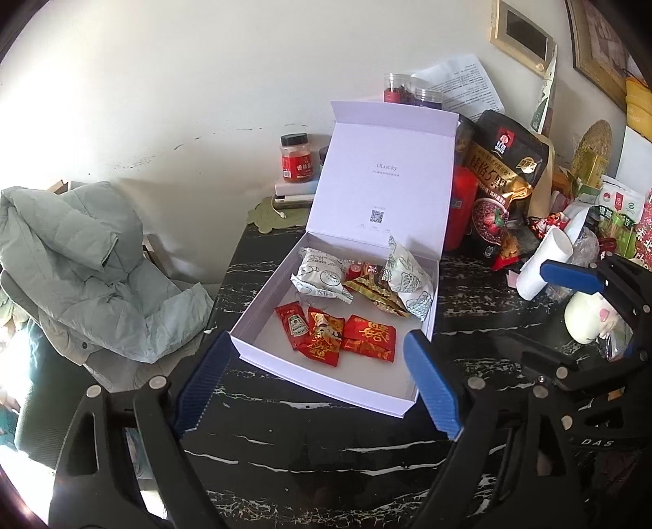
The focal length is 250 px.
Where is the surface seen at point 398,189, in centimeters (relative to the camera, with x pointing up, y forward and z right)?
(11.5, 37.7, 12.8)

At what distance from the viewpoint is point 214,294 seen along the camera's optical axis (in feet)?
2.566

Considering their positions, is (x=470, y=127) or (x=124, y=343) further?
(x=124, y=343)

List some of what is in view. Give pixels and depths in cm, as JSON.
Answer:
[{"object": "red ketchup sachet", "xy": [294, 326], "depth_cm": 33.6}, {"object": "black marble tabletop", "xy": [310, 448], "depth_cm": 22.1}, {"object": "pale lilac-white gift box", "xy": [261, 326], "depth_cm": 34.1}]

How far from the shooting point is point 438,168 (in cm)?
35.9

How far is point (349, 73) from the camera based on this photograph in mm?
429

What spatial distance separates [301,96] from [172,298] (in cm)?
65.6

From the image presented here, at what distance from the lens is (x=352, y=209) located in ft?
1.305

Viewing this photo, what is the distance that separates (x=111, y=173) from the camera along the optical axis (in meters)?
0.574

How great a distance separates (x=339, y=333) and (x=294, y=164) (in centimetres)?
37.6

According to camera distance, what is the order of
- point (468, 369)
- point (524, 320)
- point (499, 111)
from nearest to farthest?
point (468, 369) → point (524, 320) → point (499, 111)

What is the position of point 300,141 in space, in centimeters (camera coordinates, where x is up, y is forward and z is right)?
(25.9, 50.0, -3.8)

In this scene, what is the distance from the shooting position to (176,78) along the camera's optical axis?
0.420 meters

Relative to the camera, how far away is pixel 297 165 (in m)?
0.520

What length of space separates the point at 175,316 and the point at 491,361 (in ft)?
2.450

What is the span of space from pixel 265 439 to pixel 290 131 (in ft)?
1.937

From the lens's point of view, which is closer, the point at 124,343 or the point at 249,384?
the point at 249,384

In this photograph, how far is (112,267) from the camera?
556 mm
